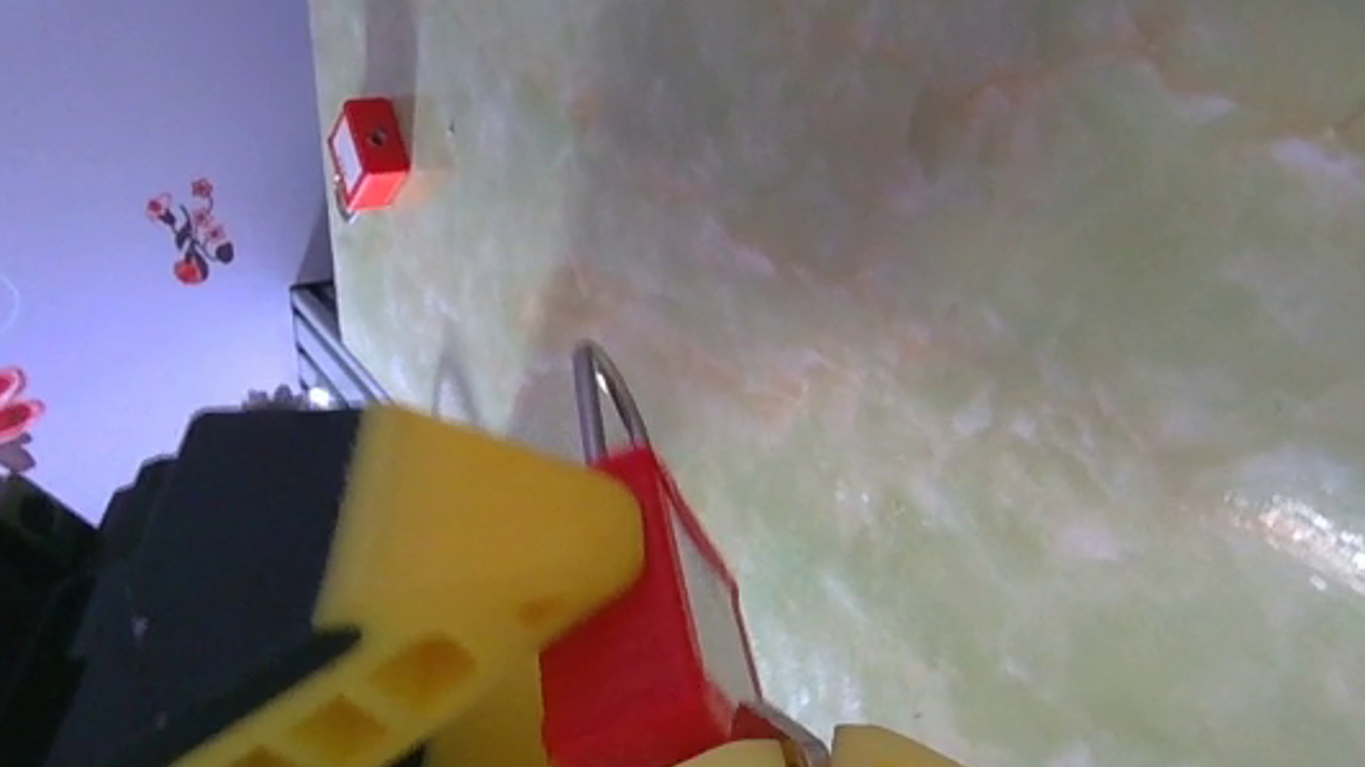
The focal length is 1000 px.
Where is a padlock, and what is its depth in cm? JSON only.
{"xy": [365, 139], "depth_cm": 46.1}
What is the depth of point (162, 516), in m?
0.128
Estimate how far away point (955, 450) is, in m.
0.239
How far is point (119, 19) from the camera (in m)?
0.563
